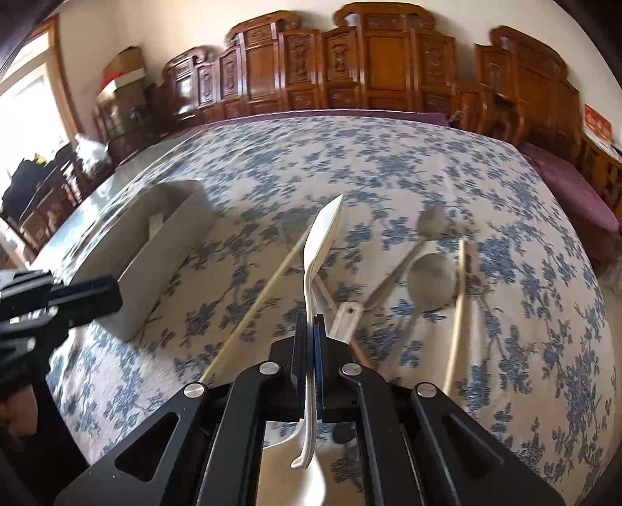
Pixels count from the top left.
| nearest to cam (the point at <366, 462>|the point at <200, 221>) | point at <366, 462> |
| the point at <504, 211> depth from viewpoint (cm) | 23.5 |
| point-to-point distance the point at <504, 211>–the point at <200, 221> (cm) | 39.0 |
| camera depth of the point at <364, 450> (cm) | 5.0 |
